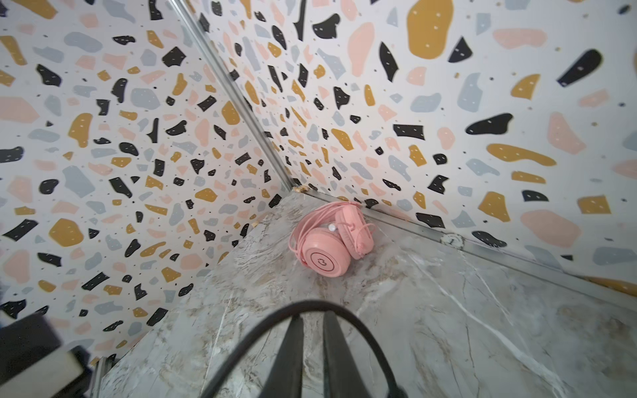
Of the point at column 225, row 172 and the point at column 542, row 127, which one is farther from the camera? point at column 225, row 172
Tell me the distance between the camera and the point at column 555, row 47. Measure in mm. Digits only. 202
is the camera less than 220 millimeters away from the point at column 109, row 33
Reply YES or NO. NO.
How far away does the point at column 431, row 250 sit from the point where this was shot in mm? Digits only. 415
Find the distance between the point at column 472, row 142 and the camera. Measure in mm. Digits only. 305
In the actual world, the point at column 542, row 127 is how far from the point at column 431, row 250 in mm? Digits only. 239
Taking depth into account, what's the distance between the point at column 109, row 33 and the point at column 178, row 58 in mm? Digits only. 139
